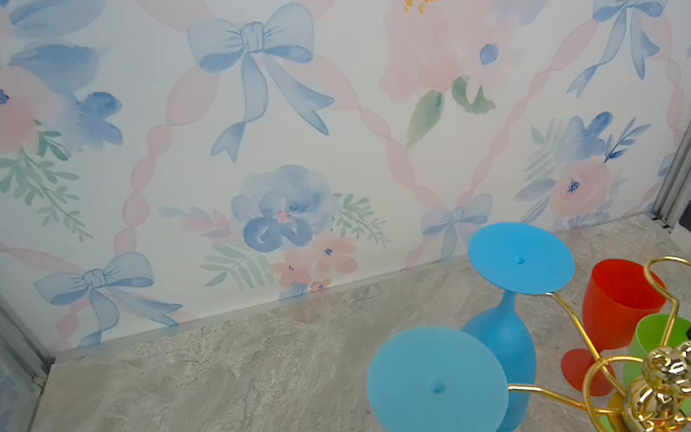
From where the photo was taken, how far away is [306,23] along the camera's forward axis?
528 millimetres

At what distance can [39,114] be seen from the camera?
52.1 cm

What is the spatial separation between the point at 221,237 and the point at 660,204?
88.6 cm

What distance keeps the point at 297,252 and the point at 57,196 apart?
30.6 cm

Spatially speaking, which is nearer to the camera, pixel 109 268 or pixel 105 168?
pixel 105 168

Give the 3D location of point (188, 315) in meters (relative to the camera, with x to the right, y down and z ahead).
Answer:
(-0.249, 0.156, 0.698)

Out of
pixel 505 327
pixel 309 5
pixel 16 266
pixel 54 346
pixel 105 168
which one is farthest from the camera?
pixel 54 346

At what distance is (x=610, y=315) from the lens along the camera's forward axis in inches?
16.56

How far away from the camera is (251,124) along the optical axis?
573 mm

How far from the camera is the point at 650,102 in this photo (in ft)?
2.24

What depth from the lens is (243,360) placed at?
0.60m

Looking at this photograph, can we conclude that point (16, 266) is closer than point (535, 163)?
Yes

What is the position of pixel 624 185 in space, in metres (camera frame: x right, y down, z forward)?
(0.576, -0.061, 0.768)

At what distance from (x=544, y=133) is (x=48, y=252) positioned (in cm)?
75.1

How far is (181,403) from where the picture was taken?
55.9 centimetres

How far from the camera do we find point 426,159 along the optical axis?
2.135ft

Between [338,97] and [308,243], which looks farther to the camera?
[308,243]

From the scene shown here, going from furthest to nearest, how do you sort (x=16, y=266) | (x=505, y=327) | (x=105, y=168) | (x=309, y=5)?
(x=16, y=266) → (x=105, y=168) → (x=309, y=5) → (x=505, y=327)

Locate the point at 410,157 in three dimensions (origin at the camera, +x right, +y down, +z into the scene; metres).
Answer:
(0.107, -0.083, 0.645)

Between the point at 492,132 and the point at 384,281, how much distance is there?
0.966 ft

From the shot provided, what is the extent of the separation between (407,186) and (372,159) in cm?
7.9

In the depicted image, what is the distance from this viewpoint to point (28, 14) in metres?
0.48

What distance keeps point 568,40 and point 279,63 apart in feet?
1.40
